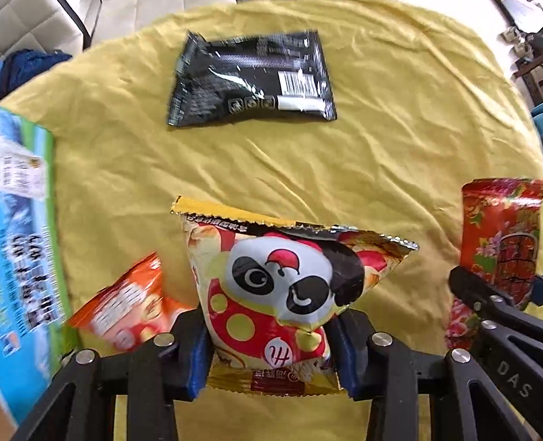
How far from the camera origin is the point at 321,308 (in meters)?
0.077

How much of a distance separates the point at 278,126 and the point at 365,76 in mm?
104

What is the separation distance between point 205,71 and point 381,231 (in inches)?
8.14

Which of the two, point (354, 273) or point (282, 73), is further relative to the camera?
point (282, 73)

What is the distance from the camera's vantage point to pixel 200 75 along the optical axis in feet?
0.669

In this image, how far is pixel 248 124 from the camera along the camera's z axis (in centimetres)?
21.4

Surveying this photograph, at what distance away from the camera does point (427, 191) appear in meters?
0.224

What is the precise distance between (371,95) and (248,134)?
12.3cm

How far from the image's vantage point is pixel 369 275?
0.270 ft

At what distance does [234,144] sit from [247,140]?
0.011 meters

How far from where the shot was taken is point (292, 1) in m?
0.217

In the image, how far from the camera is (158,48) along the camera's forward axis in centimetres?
19.9

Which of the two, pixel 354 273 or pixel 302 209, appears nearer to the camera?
pixel 354 273

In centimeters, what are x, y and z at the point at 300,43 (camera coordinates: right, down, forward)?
(2.8, -16.6, 21.5)

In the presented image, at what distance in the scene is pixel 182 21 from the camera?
0.201m

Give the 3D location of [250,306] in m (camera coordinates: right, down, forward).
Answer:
(-0.006, 0.026, 0.078)

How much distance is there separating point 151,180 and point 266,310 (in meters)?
0.173

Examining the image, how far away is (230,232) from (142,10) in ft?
2.375

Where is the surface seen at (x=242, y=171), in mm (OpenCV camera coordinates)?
(-23, -39, 214)

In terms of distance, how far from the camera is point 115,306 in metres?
0.158

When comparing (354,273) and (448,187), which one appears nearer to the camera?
(354,273)
